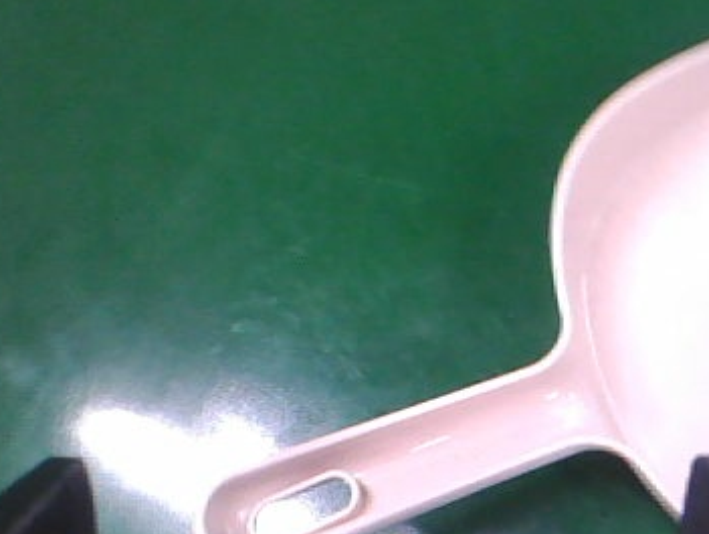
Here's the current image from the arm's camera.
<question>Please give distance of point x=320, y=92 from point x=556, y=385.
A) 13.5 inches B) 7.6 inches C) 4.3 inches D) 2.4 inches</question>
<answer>B</answer>
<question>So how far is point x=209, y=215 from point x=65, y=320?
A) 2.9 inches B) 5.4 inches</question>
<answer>A</answer>
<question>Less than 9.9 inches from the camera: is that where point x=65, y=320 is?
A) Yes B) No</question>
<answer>B</answer>
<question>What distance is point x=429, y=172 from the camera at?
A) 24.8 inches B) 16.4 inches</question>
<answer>B</answer>
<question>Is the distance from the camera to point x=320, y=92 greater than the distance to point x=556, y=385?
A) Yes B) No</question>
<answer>A</answer>
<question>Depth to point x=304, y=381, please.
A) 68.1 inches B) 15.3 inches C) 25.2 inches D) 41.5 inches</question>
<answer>B</answer>
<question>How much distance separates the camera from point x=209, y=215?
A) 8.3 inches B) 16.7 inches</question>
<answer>B</answer>
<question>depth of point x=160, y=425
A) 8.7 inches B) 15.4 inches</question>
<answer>B</answer>
